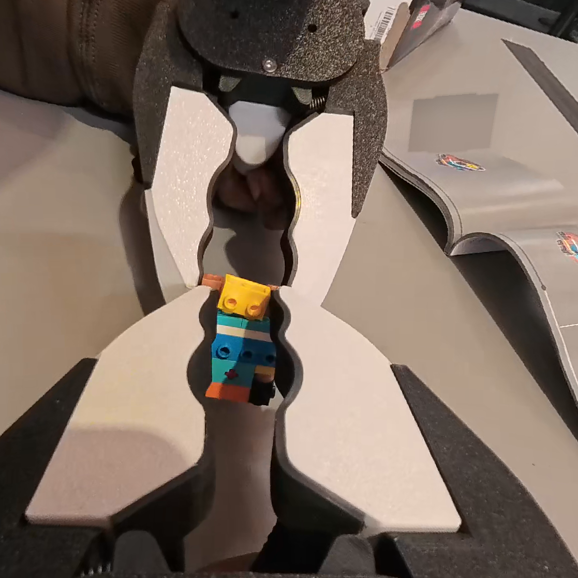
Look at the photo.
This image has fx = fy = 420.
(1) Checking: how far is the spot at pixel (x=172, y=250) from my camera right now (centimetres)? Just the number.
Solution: 15
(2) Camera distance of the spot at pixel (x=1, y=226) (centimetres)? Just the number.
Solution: 20
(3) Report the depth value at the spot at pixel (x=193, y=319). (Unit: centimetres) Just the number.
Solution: 11
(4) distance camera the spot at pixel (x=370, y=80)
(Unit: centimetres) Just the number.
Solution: 18
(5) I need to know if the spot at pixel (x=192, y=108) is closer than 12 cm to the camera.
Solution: no
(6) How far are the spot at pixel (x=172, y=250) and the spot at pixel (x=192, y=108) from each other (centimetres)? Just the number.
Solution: 6
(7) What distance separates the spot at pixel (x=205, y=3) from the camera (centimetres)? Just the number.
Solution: 16
